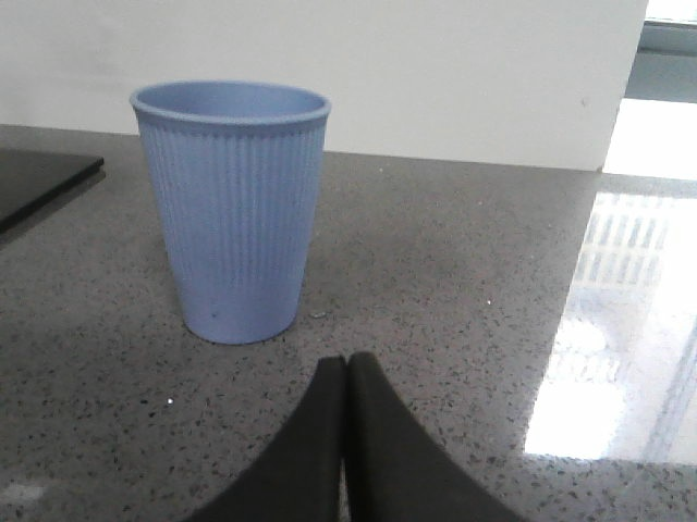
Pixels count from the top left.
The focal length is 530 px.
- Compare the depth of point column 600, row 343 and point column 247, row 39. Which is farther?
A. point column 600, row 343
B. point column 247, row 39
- B
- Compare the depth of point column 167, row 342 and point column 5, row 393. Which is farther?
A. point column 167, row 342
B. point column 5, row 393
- A
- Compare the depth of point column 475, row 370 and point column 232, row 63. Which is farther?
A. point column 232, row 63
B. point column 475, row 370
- A
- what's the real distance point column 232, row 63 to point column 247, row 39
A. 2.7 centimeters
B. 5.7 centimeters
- A
